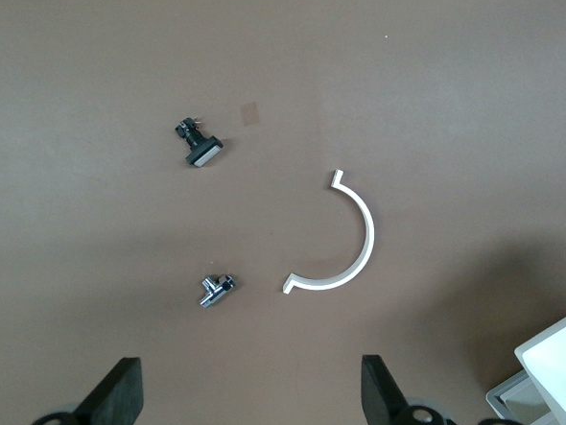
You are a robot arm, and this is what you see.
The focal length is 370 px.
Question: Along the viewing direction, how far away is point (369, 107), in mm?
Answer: 526

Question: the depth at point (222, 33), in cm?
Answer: 51.3

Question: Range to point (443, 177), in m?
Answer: 0.537

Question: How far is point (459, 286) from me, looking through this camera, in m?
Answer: 0.556

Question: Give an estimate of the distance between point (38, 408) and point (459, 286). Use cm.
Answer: 68.8

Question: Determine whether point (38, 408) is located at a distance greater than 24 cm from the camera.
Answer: yes

